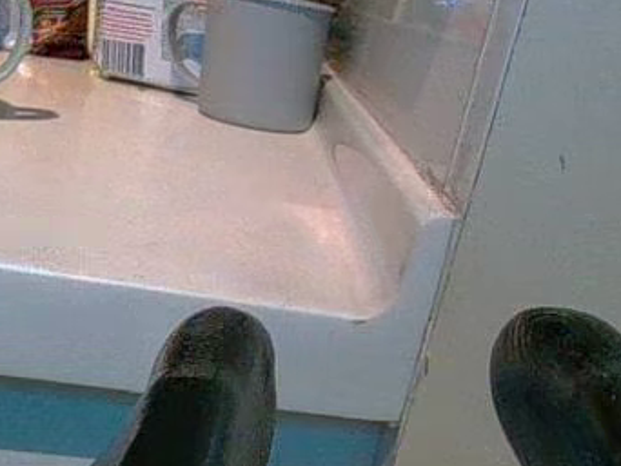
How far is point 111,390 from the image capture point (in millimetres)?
238

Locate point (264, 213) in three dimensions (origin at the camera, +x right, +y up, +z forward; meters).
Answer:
(-0.019, 0.008, 0.307)

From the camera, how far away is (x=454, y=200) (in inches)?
9.05

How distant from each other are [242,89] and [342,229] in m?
0.209

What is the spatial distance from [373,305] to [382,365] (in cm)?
2.0

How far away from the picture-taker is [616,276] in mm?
233

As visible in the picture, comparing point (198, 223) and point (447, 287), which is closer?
point (447, 287)

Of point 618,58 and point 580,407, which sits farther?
point 618,58

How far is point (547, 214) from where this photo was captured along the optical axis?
22.5 cm

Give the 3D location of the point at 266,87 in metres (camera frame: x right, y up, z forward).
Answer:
(-0.028, 0.092, 0.478)

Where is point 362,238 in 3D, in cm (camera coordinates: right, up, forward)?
(2.0, -0.3, 28.2)

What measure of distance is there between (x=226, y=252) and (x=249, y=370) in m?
0.164

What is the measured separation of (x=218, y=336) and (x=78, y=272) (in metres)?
0.133

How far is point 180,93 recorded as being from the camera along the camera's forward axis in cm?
56.5

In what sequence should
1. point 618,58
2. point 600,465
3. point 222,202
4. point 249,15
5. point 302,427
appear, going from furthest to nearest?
point 249,15 → point 222,202 → point 302,427 → point 618,58 → point 600,465

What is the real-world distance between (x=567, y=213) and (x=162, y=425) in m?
0.182

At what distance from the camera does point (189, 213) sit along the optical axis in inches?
11.33

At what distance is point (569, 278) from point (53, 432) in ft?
0.586

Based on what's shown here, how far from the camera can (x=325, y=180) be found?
37.8cm

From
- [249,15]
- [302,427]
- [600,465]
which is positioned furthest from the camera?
[249,15]

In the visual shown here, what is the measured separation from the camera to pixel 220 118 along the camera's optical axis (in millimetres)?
489

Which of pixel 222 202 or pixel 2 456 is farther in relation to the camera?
pixel 222 202

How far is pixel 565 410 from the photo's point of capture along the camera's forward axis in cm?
8.1
